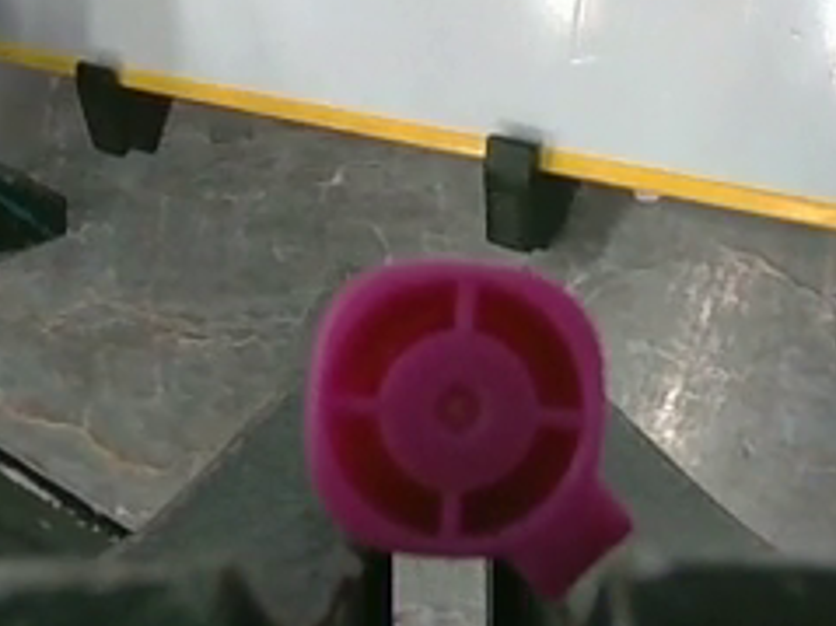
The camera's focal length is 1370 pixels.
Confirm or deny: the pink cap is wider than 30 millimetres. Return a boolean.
False
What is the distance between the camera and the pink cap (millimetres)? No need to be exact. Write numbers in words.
Seventy-one millimetres.
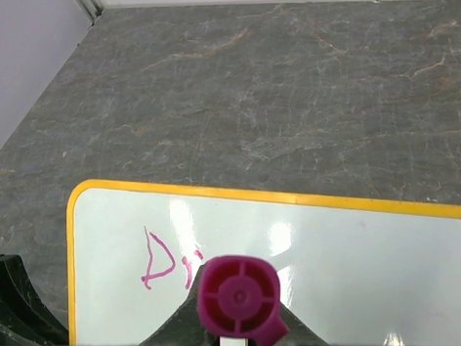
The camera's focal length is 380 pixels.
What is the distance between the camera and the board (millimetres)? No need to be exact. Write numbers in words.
One hundred eighty-five millimetres.
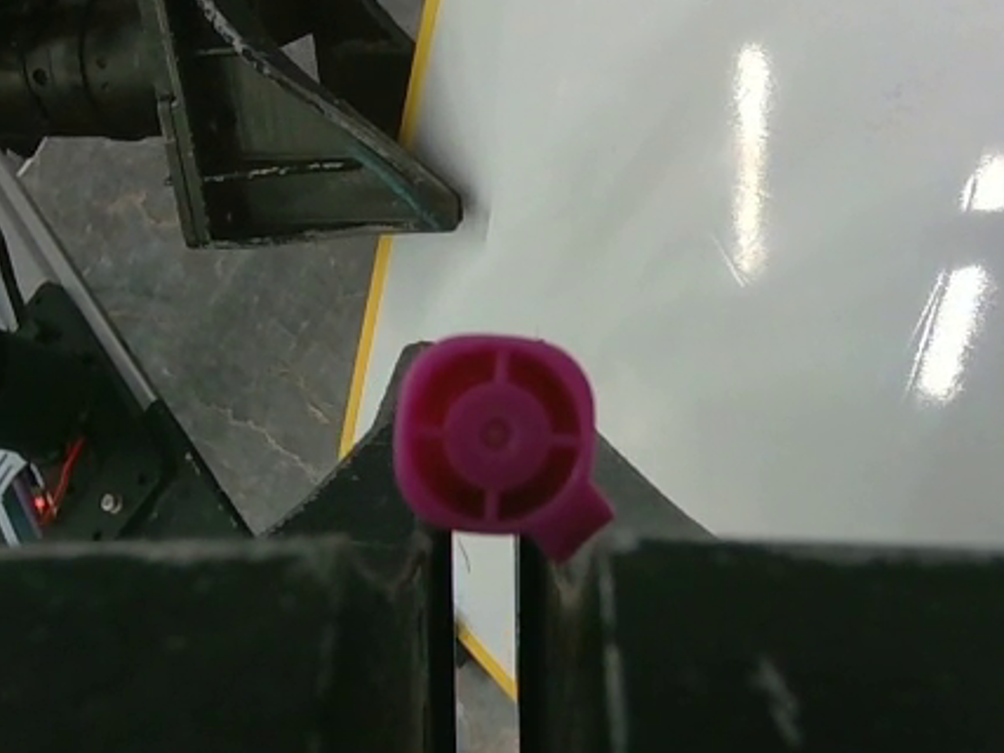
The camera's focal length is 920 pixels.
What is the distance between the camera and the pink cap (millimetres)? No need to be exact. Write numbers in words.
Seventy millimetres.
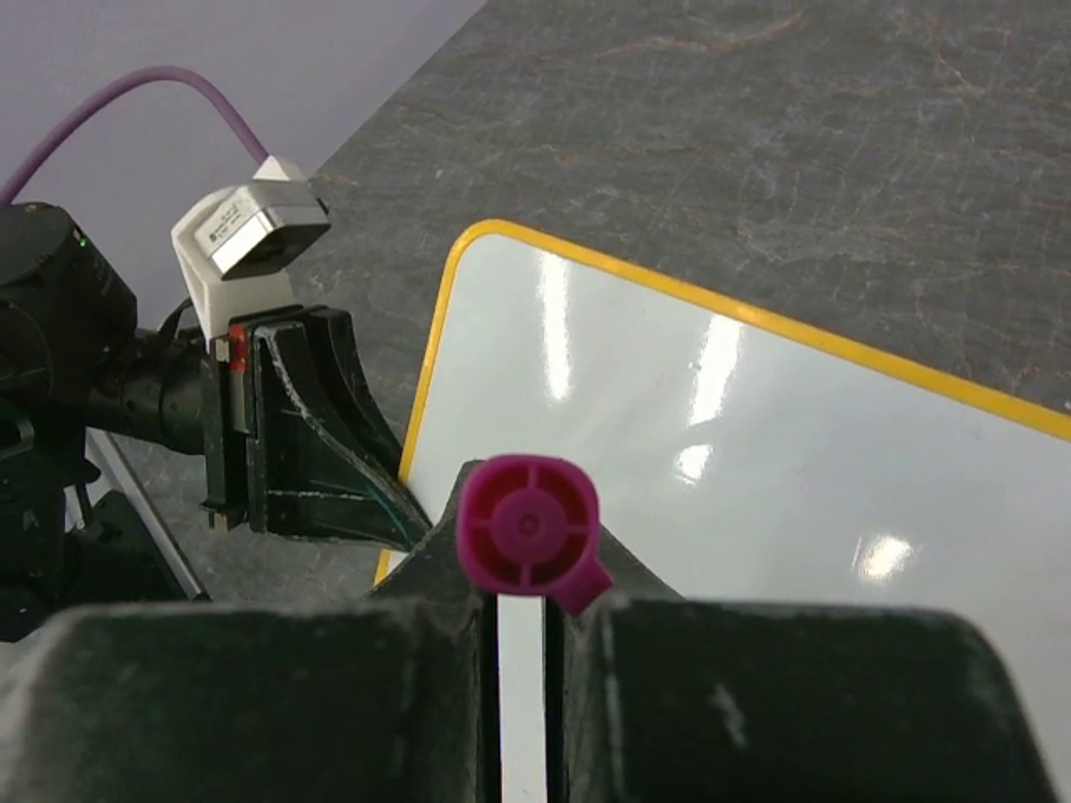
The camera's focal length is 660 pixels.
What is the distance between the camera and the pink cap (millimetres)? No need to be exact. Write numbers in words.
Seventy millimetres.
